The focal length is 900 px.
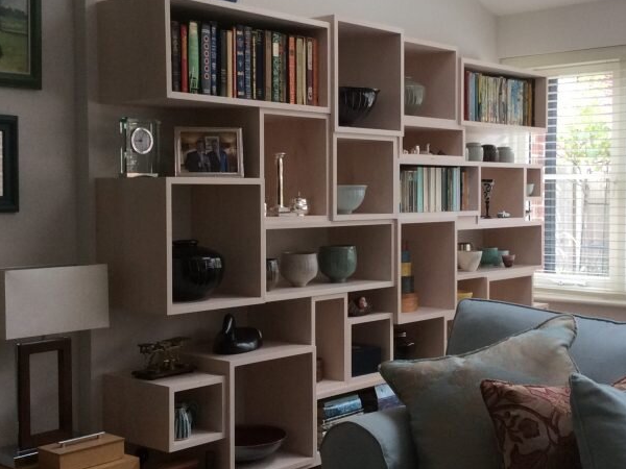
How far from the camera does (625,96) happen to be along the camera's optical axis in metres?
4.57

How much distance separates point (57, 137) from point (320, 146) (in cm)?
97

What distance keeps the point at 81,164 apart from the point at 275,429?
123 centimetres

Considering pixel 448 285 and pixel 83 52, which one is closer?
pixel 83 52

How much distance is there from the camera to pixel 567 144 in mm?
4858

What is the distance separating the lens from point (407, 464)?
7.62 ft

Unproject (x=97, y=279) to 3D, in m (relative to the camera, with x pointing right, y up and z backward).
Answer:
(-0.67, -0.14, -2.80)

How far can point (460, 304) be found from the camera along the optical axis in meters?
2.81

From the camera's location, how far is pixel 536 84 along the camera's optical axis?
15.7 feet

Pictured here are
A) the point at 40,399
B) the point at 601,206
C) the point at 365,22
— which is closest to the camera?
the point at 40,399

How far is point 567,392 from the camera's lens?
218cm

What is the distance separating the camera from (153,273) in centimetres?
289

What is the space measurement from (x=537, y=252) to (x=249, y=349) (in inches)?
82.2

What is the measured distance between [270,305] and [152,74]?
3.51ft

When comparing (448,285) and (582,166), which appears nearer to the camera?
(448,285)

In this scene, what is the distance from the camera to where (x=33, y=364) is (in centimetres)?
295

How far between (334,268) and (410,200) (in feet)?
1.85

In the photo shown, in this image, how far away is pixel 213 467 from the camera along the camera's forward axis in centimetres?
310

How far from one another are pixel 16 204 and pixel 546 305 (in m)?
2.96

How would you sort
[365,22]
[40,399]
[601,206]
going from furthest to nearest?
1. [601,206]
2. [365,22]
3. [40,399]

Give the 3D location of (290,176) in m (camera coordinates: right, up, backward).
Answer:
(-0.09, 0.23, -3.56)

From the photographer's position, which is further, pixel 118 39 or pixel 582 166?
pixel 582 166

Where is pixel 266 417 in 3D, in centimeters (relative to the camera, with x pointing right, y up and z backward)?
(-18, -72, -352)
